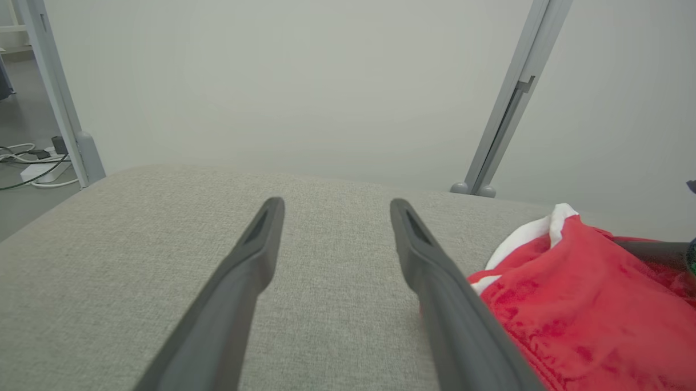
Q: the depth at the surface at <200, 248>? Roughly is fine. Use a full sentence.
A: From the lens, the surface at <200, 248> is about 246 mm away.
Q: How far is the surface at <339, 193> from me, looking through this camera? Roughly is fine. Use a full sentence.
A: The camera depth at the surface at <339, 193> is 359 mm.
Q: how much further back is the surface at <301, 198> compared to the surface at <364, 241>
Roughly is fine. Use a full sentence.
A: Along the optical axis, the surface at <301, 198> is offset behind the surface at <364, 241> by 62 mm.
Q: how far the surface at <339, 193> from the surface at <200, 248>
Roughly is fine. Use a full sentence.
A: The Euclidean distance from the surface at <339, 193> to the surface at <200, 248> measures 172 mm.
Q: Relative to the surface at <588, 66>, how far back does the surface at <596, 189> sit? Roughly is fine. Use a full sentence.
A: Measured from the camera, the surface at <596, 189> sits behind the surface at <588, 66> by 144 mm.
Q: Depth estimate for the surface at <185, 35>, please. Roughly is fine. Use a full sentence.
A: From the lens, the surface at <185, 35> is about 549 mm away.
